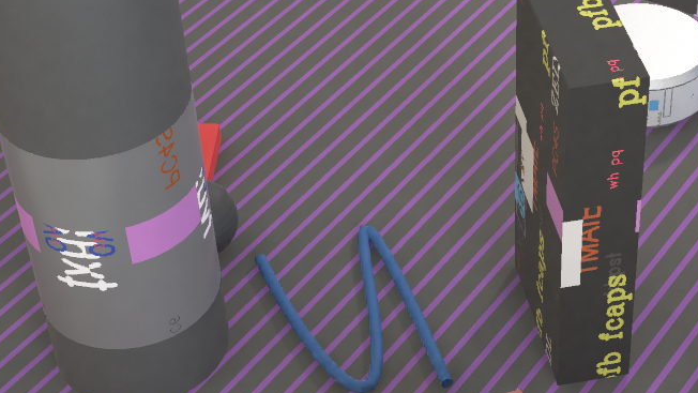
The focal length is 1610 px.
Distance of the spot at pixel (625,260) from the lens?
73.3 centimetres
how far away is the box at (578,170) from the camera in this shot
69.4 centimetres
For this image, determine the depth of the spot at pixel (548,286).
76.5 centimetres
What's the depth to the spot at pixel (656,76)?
90.6 centimetres
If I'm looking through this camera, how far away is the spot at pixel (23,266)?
87.0 centimetres
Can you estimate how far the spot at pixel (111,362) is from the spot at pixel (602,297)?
23.3 centimetres
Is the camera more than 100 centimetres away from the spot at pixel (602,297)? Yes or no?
No
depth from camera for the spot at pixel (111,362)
76.8 centimetres
